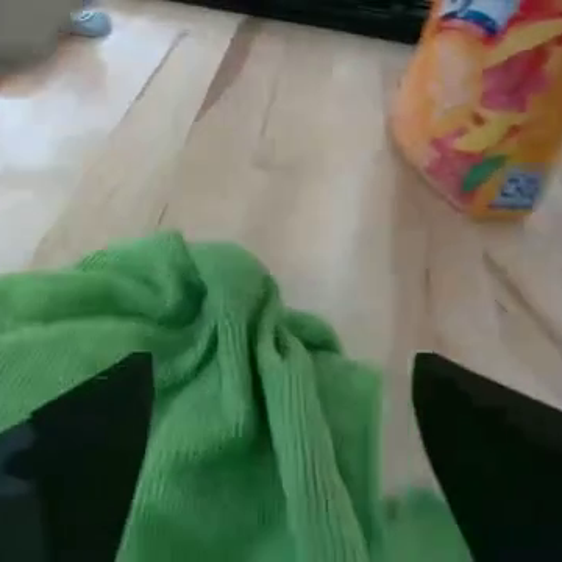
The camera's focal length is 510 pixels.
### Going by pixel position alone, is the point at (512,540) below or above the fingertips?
below

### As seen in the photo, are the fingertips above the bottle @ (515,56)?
no

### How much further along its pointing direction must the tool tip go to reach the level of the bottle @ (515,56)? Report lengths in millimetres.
183 mm

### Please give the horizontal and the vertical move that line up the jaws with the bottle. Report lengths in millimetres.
right: 131 mm, up: 78 mm

